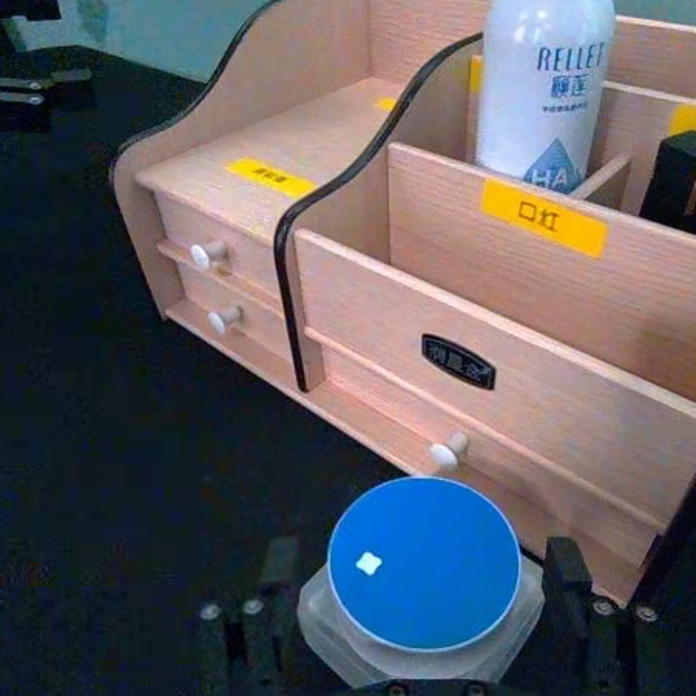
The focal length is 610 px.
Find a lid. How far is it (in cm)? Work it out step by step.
Pixel: (423, 565)
Opposite edges: (327, 564), (519, 564)
Apparent size = 519 - 327 = 192 px
True size ~ 5.2 cm
Distance from the camera = focal length * true size / apparent size = 610 * 5.2 / 192 = 16.5 cm
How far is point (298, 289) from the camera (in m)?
0.25
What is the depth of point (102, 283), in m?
0.37
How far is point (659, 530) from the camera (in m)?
0.18
